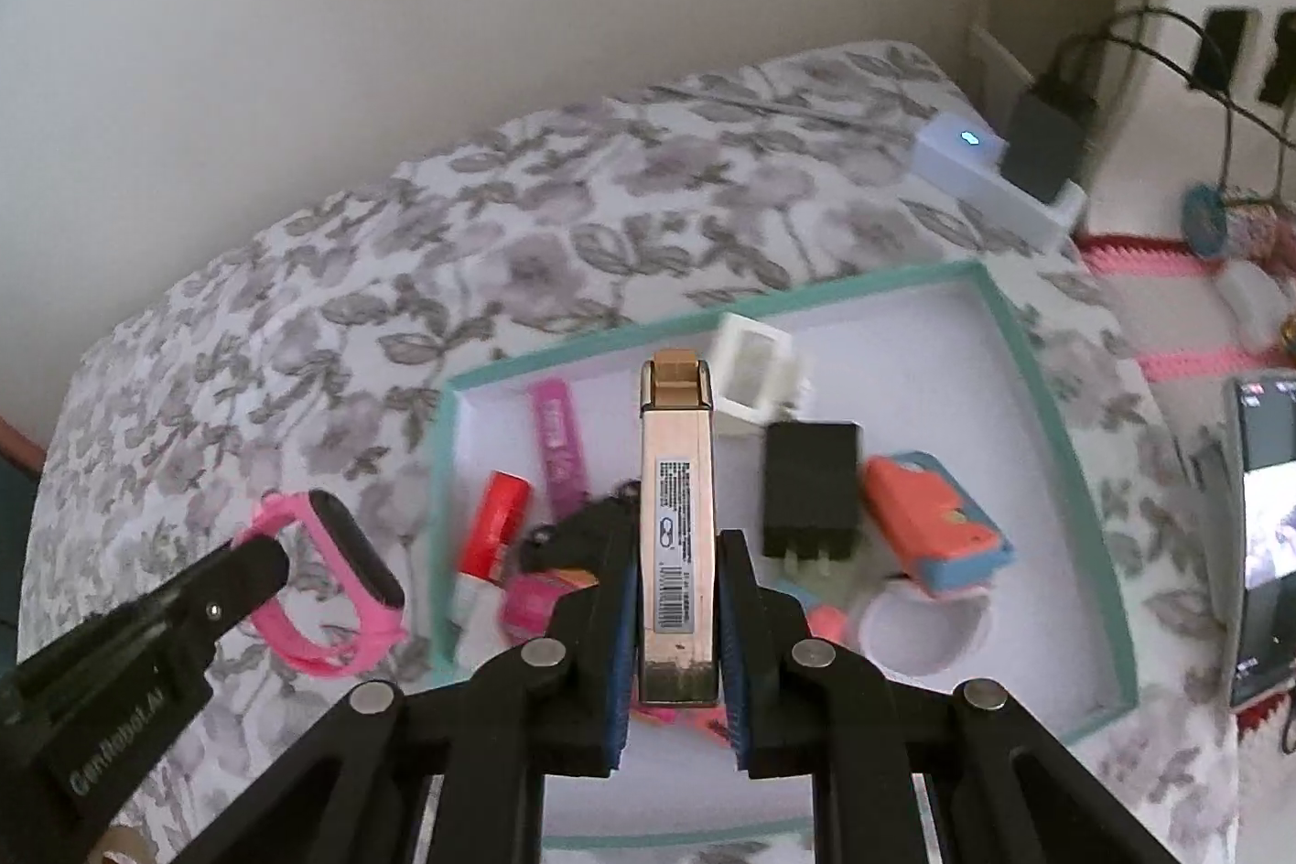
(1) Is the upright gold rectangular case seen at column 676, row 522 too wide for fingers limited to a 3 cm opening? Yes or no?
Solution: no
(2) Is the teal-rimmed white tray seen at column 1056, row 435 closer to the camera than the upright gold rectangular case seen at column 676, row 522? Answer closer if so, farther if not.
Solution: farther
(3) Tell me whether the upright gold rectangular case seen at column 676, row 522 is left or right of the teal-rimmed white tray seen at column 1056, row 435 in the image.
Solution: left
